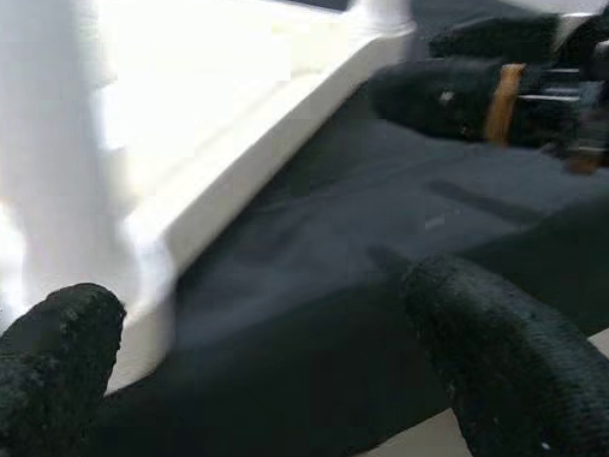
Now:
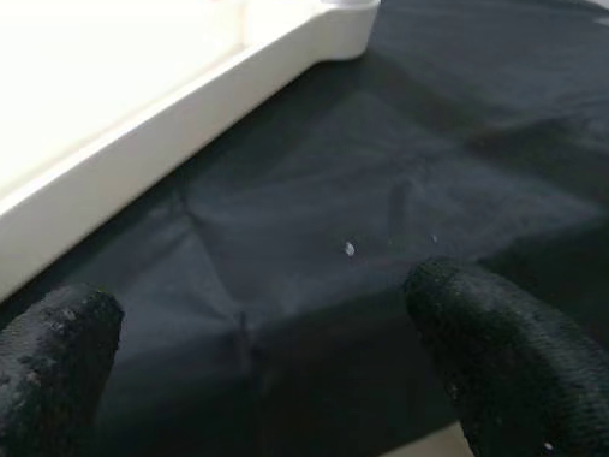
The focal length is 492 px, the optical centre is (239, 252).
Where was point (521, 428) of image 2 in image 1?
on the gripper
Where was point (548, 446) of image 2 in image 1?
on the gripper
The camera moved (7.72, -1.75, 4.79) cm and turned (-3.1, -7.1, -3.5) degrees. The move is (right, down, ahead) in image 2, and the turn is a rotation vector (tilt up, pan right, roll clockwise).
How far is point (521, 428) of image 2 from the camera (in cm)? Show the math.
In image 1: it moves with the camera, so can't triangulate
Depth by eye ≈ 6.9 cm
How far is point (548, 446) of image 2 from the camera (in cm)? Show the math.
In image 1: it moves with the camera, so can't triangulate
Depth by eye ≈ 6.4 cm
